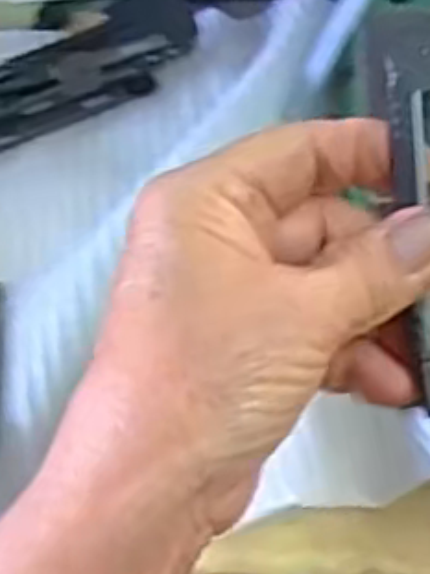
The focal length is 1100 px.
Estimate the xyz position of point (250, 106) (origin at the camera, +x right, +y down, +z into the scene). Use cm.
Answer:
(1.5, -7.6, 46.7)

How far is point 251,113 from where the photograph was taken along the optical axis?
464 millimetres

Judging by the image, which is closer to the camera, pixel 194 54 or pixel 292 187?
pixel 292 187

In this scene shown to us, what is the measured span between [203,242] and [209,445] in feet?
0.16

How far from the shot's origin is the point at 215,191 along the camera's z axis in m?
0.26

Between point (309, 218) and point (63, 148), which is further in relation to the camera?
point (63, 148)

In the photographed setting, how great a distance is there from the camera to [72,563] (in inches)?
9.03

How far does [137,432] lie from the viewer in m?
0.23

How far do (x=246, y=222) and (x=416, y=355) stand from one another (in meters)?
0.06

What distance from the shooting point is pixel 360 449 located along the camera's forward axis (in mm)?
364

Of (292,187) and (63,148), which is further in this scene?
(63,148)

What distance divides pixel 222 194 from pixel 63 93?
9.00 inches

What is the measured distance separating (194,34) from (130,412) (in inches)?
11.27

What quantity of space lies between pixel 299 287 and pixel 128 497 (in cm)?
6.1

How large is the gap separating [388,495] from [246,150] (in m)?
0.15

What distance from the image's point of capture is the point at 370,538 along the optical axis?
0.36 m

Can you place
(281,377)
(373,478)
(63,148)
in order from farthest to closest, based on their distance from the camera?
(63,148)
(373,478)
(281,377)

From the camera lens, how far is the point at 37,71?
18.77 inches

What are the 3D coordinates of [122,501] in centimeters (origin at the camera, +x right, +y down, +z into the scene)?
(-1.9, 4.5, 23.1)

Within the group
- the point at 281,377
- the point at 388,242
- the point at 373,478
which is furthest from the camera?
the point at 373,478

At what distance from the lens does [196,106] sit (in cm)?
47.6

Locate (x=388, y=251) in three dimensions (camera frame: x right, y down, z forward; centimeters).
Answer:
(4.2, -0.8, 26.7)

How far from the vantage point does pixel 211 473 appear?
237 mm
